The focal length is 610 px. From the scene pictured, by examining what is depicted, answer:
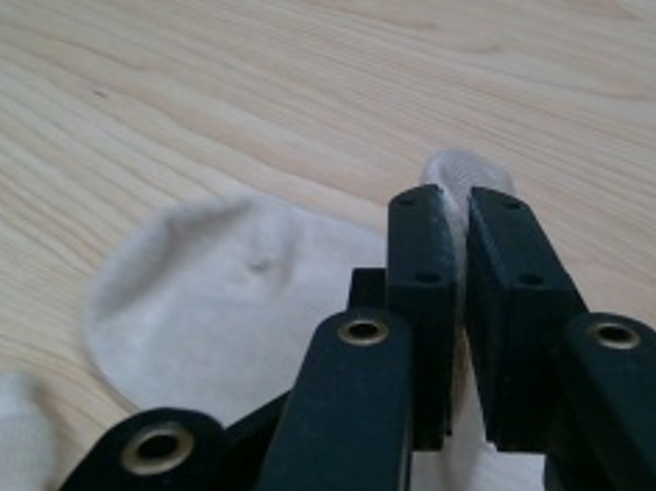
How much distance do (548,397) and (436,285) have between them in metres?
0.02

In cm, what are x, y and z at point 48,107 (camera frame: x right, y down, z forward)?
(-10.6, -5.3, 24.4)

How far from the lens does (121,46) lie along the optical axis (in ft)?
0.88

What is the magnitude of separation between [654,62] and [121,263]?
230 mm

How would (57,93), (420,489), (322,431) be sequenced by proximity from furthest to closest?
(57,93) > (420,489) > (322,431)

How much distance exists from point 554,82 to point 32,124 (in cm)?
20.5

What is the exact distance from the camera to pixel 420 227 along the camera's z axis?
0.293 feet

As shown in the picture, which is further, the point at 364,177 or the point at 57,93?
the point at 57,93

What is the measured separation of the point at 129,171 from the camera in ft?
0.72

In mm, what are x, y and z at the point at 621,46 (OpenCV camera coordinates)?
(133, -91, 257)

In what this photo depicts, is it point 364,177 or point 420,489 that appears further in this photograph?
point 364,177

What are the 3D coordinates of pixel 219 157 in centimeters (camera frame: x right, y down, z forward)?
(-3.8, -3.2, 22.2)

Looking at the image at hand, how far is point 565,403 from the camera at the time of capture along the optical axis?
0.07 meters

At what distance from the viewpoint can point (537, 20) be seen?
0.27 m

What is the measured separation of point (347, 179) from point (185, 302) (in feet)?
0.22

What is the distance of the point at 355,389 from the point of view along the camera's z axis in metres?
0.06

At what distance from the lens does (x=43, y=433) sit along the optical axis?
0.16 meters

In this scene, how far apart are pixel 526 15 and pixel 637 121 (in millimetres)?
83

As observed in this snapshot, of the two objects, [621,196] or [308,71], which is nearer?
[621,196]

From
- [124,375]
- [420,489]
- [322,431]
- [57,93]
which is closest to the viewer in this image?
[322,431]

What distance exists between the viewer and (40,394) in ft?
0.56

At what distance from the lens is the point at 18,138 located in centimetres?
23.4
